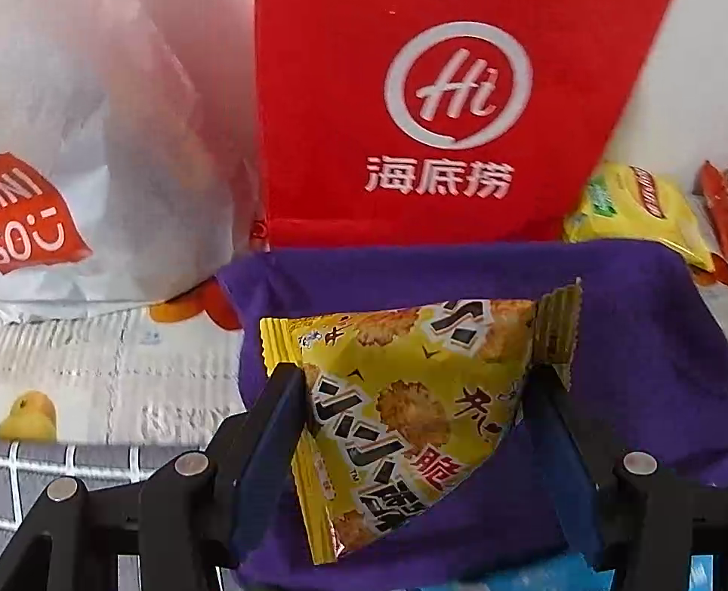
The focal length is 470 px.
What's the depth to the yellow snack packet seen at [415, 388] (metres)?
0.101 m.
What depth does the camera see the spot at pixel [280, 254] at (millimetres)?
303 mm, roughly.
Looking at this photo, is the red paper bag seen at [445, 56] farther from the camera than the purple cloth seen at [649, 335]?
no
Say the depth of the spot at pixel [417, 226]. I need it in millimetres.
About 319 mm.
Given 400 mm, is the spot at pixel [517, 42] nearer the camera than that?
yes
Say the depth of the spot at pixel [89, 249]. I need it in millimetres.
The camera is 236 mm from the spot at pixel [89, 249].
